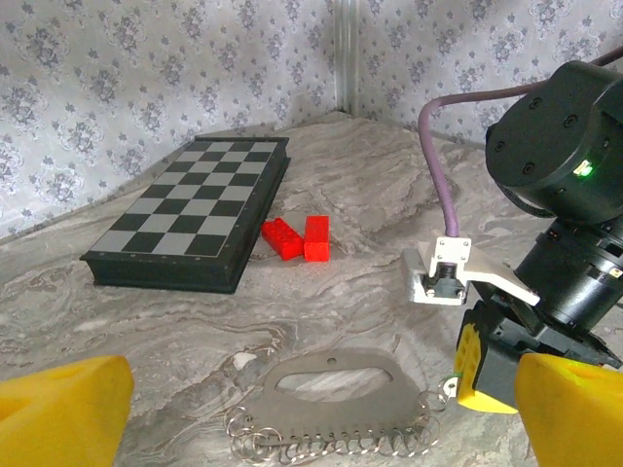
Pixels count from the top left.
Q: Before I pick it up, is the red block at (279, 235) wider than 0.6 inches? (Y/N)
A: Y
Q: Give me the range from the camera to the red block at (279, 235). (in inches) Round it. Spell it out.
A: nineteen inches
